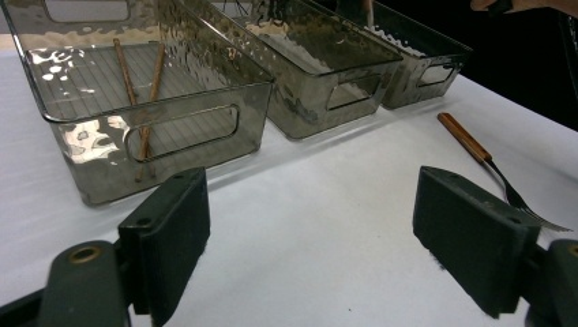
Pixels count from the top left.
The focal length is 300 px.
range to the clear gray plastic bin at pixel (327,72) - 269 mm
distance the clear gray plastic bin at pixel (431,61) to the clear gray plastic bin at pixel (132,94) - 358 mm
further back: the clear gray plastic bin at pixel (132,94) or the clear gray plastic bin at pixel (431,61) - the clear gray plastic bin at pixel (431,61)
